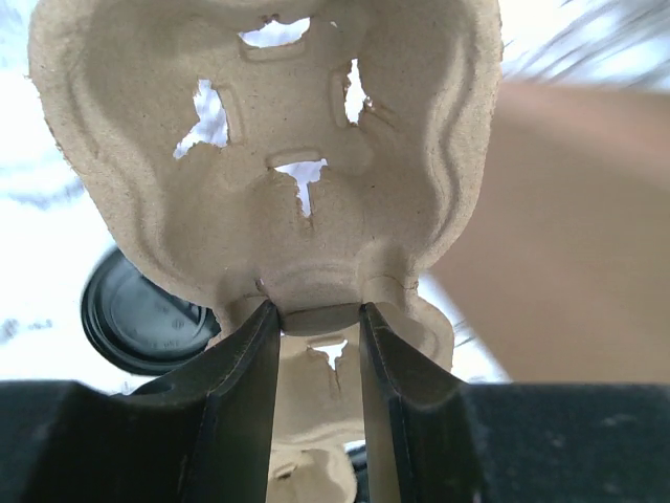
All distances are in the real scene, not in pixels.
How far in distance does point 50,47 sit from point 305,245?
0.08 meters

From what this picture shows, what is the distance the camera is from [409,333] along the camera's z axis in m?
0.15

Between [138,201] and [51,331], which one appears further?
[51,331]

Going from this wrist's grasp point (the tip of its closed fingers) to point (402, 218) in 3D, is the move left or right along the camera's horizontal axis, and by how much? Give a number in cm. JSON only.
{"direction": "right", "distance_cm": 2.7}

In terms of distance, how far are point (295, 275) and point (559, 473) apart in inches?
4.21

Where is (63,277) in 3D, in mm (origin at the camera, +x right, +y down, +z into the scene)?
(-180, 14, 266)

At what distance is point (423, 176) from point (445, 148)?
1.1cm

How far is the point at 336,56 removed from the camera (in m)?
0.12

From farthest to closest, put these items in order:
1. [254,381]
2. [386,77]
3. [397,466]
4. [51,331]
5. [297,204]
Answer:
1. [51,331]
2. [297,204]
3. [386,77]
4. [254,381]
5. [397,466]

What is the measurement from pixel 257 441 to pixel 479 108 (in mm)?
98

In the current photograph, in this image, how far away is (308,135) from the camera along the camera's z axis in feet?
0.45

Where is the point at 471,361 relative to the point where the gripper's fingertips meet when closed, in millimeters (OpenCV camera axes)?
(139, 84, 255)

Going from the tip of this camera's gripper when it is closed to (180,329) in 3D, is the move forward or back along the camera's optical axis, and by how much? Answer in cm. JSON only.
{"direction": "forward", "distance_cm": 12.7}

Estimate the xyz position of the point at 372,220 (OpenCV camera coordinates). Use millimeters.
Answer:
(11, -12, 137)

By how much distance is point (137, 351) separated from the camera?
269 mm

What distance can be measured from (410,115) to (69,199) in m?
0.23

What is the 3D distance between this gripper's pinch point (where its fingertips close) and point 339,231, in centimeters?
3.1

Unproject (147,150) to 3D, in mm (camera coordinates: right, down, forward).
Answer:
(-50, -28, 106)

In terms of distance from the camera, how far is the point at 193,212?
130 millimetres

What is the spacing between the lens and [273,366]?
4.60 inches

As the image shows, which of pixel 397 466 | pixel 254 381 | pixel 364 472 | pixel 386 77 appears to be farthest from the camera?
pixel 364 472

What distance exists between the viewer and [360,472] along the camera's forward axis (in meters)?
0.42

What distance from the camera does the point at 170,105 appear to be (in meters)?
0.11

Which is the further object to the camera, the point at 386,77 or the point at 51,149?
the point at 51,149

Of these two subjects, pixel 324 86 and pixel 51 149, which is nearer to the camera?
pixel 324 86

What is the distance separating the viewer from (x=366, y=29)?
0.360 ft
